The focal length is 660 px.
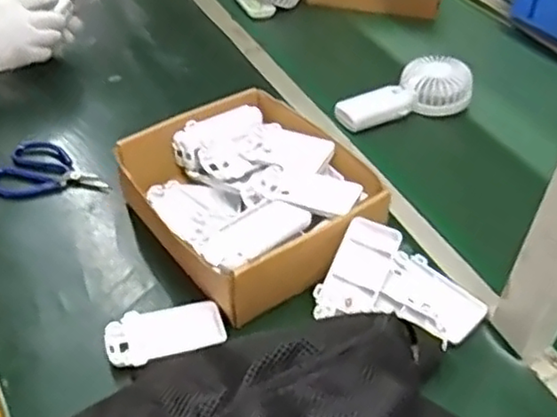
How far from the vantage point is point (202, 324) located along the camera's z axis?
0.552 meters

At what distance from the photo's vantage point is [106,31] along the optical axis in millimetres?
938

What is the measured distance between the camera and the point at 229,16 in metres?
0.998

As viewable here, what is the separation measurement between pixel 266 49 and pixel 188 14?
0.132 metres

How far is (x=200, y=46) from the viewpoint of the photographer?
0.950 metres

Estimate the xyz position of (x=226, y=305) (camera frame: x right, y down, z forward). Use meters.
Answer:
(-0.042, 0.080, 0.542)

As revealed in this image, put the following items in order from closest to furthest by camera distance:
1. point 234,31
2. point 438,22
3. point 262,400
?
point 262,400 → point 234,31 → point 438,22

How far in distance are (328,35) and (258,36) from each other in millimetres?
105

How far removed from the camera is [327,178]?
621 mm

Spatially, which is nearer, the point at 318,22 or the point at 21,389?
the point at 21,389

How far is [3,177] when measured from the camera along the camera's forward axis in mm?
695

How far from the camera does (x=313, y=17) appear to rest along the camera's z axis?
40.21 inches

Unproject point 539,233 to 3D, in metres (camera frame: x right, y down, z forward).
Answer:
(0.189, 0.018, 0.487)

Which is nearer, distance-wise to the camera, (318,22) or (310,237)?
(310,237)

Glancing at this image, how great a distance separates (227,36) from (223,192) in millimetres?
364

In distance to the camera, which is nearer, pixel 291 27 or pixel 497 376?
pixel 497 376

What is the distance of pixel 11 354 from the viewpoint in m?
0.541

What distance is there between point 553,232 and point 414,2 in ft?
2.070

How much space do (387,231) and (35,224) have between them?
354mm

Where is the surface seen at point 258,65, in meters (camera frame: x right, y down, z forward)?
(-0.027, -0.201, 0.922)

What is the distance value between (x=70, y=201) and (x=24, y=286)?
0.119 metres

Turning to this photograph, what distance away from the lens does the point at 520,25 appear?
107.5 cm

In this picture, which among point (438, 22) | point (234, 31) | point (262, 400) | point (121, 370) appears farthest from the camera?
point (438, 22)
